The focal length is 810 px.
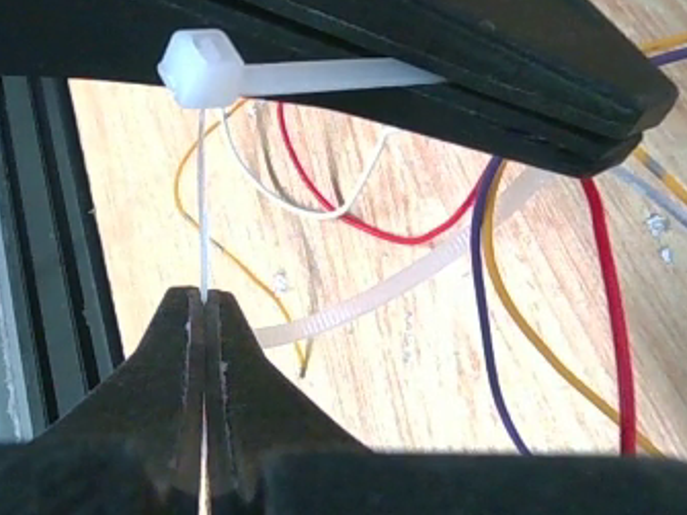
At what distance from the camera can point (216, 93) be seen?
0.343 ft

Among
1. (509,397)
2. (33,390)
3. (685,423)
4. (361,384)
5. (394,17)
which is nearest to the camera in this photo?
(394,17)

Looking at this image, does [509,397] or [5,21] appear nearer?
[5,21]

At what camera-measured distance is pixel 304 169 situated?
10.04 inches

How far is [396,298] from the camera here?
0.752 ft

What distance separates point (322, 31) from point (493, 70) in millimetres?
22

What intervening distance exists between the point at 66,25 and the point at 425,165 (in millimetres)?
139

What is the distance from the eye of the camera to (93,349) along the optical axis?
312 millimetres

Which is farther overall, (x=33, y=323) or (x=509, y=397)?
(x=33, y=323)

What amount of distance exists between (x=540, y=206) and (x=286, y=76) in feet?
0.381

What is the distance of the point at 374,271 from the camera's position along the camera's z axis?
0.772 ft

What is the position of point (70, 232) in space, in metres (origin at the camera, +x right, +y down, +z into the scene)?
(-0.117, -0.010, 0.334)

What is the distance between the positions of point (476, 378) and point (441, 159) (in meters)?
0.059

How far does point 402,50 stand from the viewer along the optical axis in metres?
0.103

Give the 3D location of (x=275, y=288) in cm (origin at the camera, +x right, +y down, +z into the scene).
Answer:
(-2.2, 1.0, 25.7)

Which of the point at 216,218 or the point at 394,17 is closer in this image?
the point at 394,17

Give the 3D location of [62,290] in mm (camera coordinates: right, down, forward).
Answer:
(-116, 14, 323)

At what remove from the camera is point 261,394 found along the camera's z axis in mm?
93

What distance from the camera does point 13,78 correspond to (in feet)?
1.219

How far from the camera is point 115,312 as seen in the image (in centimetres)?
30.8

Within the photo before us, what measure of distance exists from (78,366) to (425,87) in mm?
240

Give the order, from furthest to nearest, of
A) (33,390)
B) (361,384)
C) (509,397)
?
(33,390) → (361,384) → (509,397)

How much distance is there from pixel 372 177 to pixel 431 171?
20 mm
